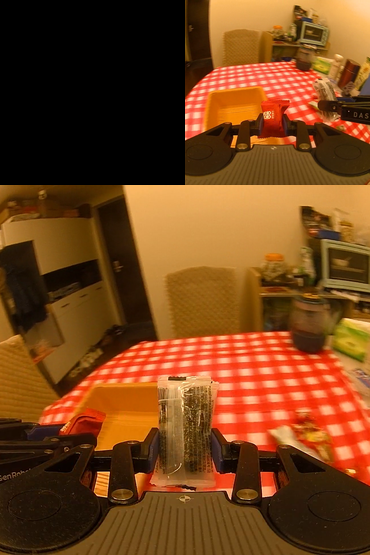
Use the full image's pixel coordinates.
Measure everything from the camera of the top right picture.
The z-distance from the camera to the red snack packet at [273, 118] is 14 cm.
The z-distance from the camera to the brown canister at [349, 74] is 55 cm.
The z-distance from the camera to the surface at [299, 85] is 58 cm.
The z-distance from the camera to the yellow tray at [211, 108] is 31 cm.
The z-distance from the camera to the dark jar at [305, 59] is 68 cm.
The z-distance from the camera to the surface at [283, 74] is 65 cm.
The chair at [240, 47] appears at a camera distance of 112 cm.
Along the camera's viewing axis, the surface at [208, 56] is 249 cm out.
